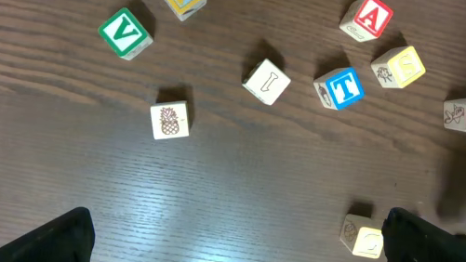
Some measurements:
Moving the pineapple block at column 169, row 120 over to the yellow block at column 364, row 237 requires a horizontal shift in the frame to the right.
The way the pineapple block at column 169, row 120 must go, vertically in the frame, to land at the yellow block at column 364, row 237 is down.
